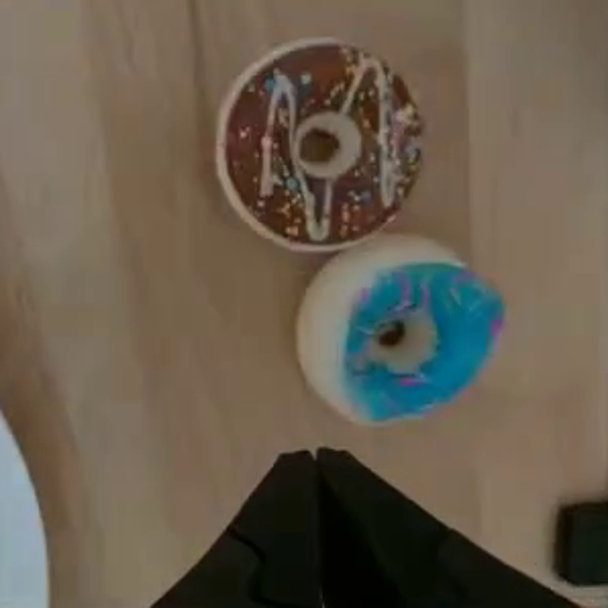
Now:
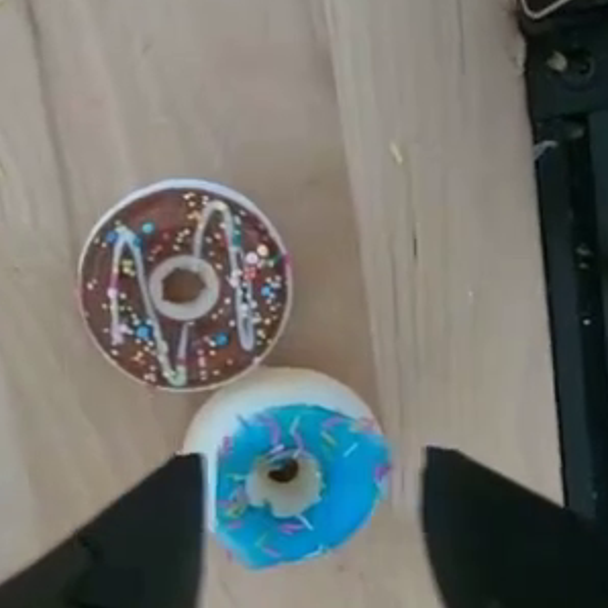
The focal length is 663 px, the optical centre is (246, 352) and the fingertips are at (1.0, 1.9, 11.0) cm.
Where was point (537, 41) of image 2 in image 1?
out of view
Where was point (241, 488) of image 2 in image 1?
[366, 345]
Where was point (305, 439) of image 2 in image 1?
[433, 295]
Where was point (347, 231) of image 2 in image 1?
[459, 102]
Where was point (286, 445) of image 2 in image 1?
[413, 302]
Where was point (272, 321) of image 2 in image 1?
[410, 180]
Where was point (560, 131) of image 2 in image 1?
out of view
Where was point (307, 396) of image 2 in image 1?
[430, 256]
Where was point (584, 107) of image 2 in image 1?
out of view
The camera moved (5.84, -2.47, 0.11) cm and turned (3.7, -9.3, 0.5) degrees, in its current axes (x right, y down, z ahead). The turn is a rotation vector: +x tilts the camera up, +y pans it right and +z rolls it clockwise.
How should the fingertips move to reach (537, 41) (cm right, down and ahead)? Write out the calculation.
In image 1: out of view, so can't triangulate
Depth by eye ≈ 15.0 cm
Right of the camera = (x − centre x) × depth ÷ focal length = (537 − 246) × 15.0 ÷ 663 = 6.6 cm
Down from the camera = (y − centre y) × depth ÷ focal length = (41 − 352) × 15.0 ÷ 663 = -7.0 cm
From the fingertips = (right, down, depth) − fingertips = (6.6, -7.0, 15.0) − (1.0, 1.9, 11.0) = (5.6, -8.9, 4.0) cm
Would the fingertips close on that exact spot? no
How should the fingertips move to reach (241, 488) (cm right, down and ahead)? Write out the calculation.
In image 1: (366, 345)
Lens distortion: small
Corrected for the turn = (366, 345) rotated by (-3.7, 9.3, -0.5) degrees = (482, 387)
Shift in x = 482 − 241 = 241 px
Pixels from centre = 482 − 246 = 236 px
Depth = (focal length × move right − pixels from centre × move ahead) ÷ shift = (663 × 5.84 − 236 × 0.11) ÷ 241 = (3871.92 − 25.96) ÷ 241 = 3845.96 ÷ 241 = 16.0 cm
Right of the camera = (x − centre x) × depth ÷ focal length = (241 − 246) × 16.0 ÷ 663 = -0.1 cm
Down from the camera = (y − centre y) × depth ÷ focal length = (488 − 352) × 16.0 ÷ 663 = 3.3 cm
From the fingertips = (right, down, depth) − fingertips = (-0.1, 3.3, 16.0) − (1.0, 1.9, 11.0) = (-1.1, 1.4, 5.0) cm
Would the fingertips close on that exact spot? no
